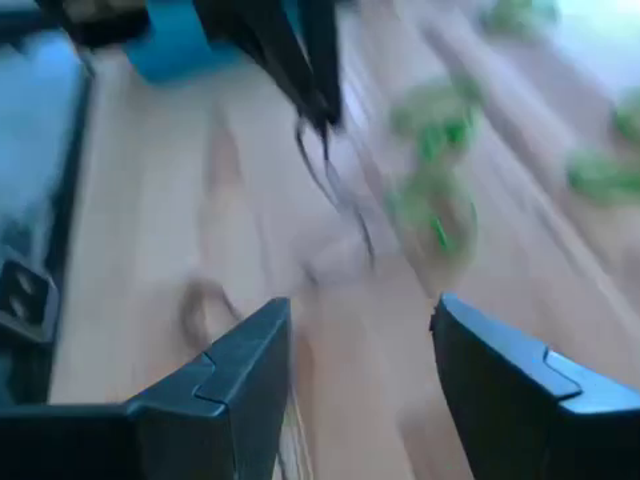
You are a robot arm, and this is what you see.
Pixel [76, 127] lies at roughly 40.8 cm from the camera.
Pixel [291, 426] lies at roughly 21.2 cm from the camera.
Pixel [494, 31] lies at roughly 37.6 cm from the camera.
